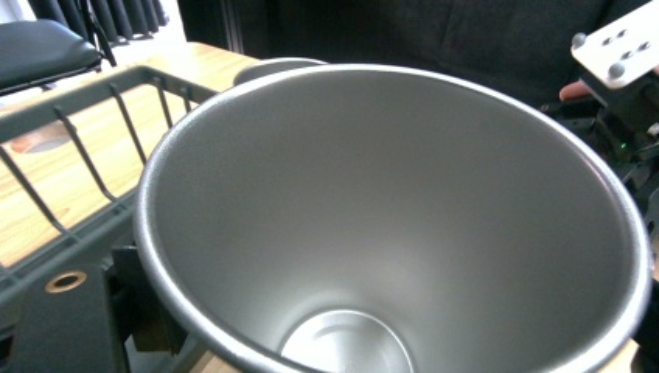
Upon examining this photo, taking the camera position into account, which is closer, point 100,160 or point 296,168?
point 296,168

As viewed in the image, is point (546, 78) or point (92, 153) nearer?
point (92, 153)

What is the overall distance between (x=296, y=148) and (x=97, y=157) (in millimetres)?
269

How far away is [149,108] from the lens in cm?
34.8

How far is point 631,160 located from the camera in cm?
19.0

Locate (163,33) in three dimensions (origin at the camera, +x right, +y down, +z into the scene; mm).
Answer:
(-1021, -946, 2063)

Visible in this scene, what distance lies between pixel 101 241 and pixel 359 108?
17.3 cm

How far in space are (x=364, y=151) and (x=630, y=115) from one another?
0.625 ft

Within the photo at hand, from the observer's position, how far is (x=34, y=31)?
3.026 ft

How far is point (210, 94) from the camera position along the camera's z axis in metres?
0.17

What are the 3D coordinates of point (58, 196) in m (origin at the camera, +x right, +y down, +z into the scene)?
(-0.201, 0.007, 0.248)

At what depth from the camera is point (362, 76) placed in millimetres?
85

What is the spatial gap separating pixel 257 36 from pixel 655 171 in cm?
144.7

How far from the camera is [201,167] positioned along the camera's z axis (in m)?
0.07

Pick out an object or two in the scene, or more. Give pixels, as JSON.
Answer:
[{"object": "cup", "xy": [373, 218]}]

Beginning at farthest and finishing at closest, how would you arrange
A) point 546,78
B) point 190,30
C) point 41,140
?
point 190,30 > point 546,78 > point 41,140

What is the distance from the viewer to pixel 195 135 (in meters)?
0.07

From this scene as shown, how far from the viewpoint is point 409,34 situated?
1051mm
